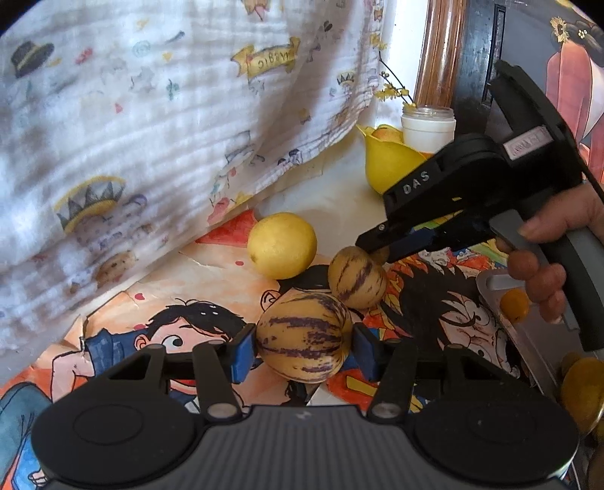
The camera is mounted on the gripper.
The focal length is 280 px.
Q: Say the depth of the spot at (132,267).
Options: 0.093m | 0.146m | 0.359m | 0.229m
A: 0.146m
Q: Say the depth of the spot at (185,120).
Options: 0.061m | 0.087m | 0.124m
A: 0.124m
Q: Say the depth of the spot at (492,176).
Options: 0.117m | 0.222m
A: 0.117m
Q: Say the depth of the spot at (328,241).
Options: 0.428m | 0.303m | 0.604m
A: 0.303m
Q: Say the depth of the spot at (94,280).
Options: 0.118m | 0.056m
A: 0.118m
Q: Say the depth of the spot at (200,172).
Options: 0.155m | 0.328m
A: 0.155m
